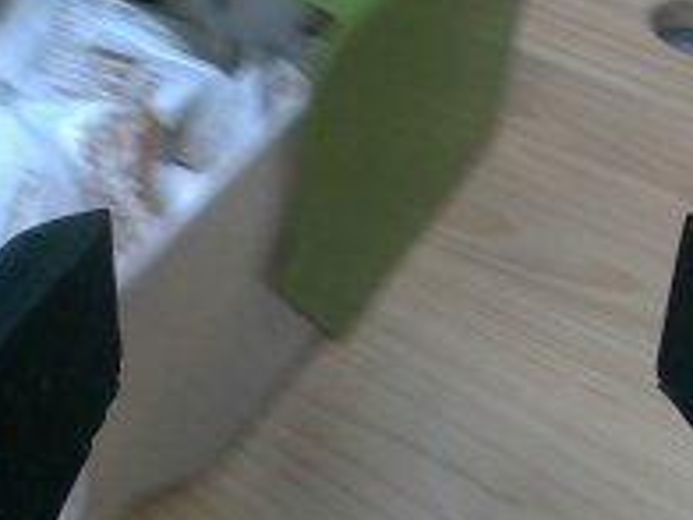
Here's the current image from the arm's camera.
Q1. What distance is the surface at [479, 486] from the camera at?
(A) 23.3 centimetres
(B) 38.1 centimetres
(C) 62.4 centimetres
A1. A

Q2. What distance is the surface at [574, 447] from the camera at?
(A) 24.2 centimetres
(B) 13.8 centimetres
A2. A

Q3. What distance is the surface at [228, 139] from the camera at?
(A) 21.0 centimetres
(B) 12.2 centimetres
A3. A

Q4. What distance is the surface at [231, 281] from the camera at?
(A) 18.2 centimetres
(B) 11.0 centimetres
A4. A

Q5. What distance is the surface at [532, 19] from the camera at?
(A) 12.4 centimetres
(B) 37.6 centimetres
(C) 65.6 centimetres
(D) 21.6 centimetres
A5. B

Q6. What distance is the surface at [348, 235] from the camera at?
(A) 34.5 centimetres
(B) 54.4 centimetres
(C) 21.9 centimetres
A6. C

